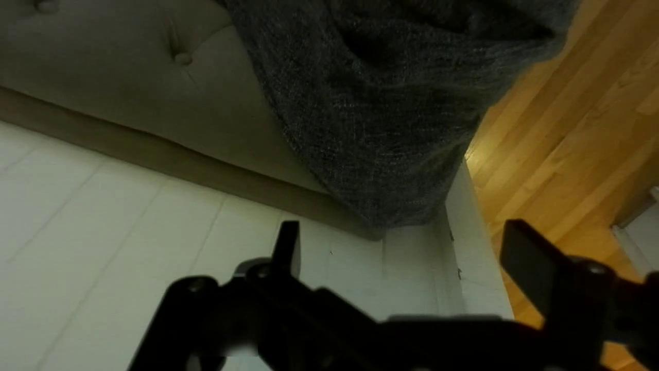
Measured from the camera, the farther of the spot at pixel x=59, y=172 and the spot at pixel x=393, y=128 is the spot at pixel x=59, y=172.
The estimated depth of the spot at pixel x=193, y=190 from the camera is 0.523 m.
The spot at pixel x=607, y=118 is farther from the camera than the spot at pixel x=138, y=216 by 0.619 m.
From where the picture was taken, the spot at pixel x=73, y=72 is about 0.419 m away.
